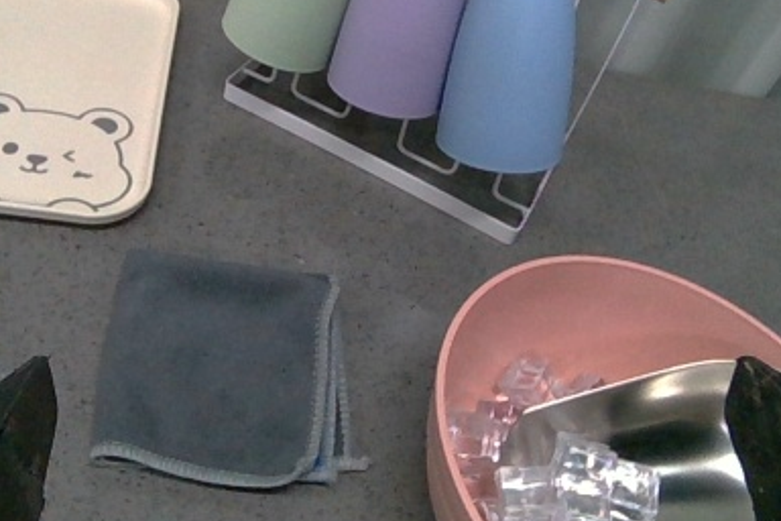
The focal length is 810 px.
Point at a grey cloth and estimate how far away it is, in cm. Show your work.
Pixel: (218, 387)
Endpoints: (103, 356), (344, 390)
Size in pixels = √((344 − 103)² + (390 − 356)²) = 243 px
Real size ≈ 12.3 cm
Depth = focal length × real size / size in pixels = 810 × 12.3 / 243 = 41.0 cm
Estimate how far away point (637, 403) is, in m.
0.365
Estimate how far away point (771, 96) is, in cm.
78.6
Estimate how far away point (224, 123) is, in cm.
57.2
